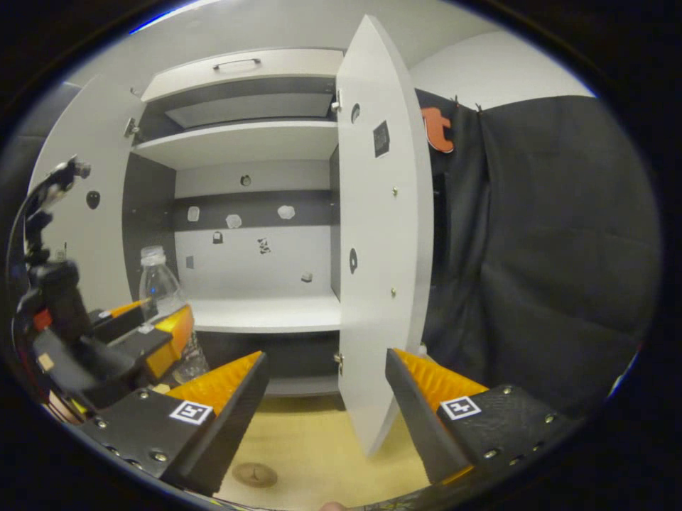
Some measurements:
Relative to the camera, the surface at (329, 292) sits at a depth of 612 mm.
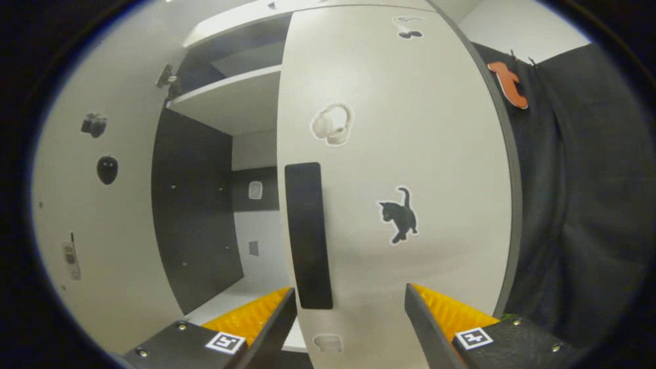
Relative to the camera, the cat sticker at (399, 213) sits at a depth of 188 mm.
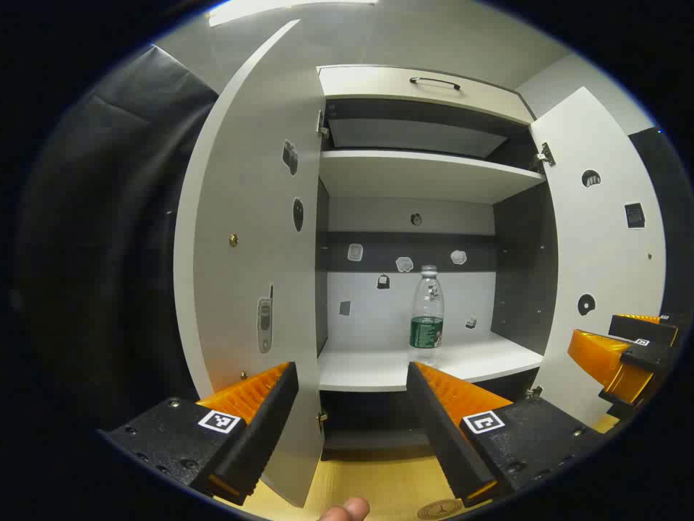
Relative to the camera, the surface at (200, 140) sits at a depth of 86 mm.
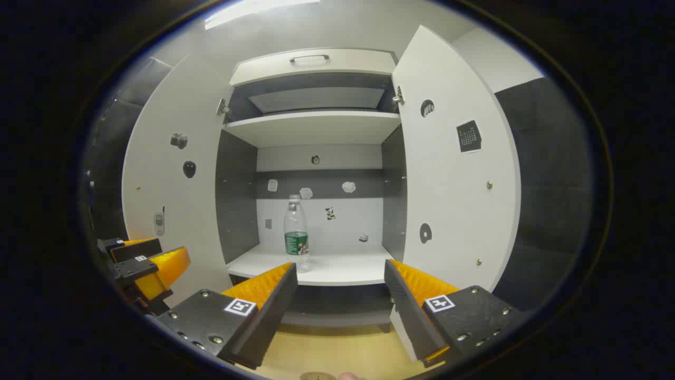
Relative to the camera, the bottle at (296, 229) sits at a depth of 433 mm.
